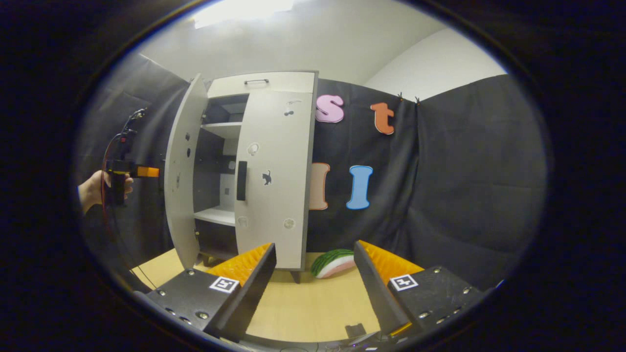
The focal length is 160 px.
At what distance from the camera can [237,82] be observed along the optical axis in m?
0.53

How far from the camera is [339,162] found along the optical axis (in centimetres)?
94.5

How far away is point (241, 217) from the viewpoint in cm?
52.9

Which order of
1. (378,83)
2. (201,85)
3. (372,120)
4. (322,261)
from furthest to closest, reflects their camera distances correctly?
(378,83)
(372,120)
(322,261)
(201,85)

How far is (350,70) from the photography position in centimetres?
184.9

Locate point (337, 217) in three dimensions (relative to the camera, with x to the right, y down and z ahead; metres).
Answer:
(0.153, 0.278, 0.989)

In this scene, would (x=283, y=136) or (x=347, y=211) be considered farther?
(x=347, y=211)

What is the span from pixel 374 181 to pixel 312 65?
2.14 m

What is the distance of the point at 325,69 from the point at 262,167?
7.656 feet

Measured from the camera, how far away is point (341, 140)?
935 mm

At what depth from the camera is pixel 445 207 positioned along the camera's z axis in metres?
0.70

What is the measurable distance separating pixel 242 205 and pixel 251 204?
38 millimetres

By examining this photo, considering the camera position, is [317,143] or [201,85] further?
[317,143]

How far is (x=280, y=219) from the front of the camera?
1.802 feet

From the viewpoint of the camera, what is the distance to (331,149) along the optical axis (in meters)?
0.93

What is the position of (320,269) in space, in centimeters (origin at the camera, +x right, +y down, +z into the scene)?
(3.7, 56.7, 74.0)

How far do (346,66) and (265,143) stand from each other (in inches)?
89.46

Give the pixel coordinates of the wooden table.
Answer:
(313,308)
